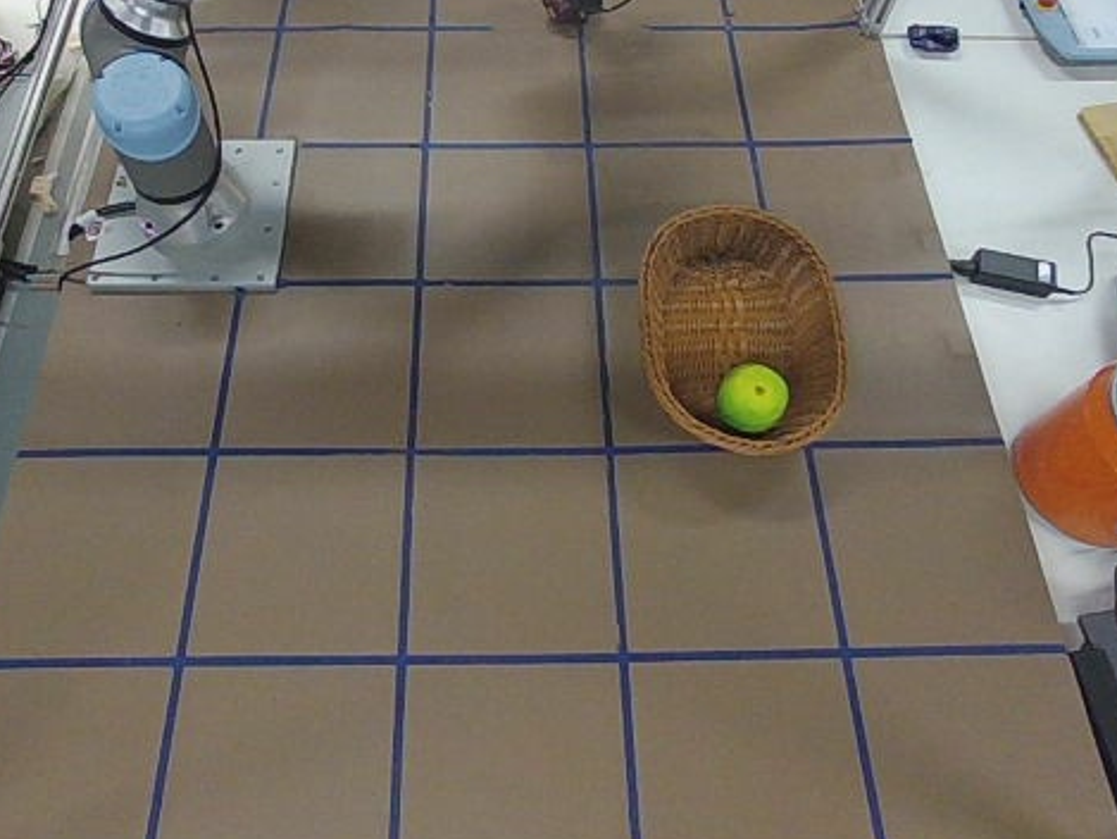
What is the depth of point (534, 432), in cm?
107.2
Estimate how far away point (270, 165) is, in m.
1.268
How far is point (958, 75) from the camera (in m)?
1.466
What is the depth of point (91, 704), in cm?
92.7
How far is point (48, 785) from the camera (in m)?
0.888
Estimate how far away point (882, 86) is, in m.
1.357
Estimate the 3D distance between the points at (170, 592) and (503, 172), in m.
0.702
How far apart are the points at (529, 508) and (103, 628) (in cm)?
48.7
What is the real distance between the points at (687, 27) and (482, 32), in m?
0.331
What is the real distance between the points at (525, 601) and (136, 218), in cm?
72.6
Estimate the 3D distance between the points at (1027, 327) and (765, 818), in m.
0.765
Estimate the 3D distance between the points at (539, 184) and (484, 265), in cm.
15.8
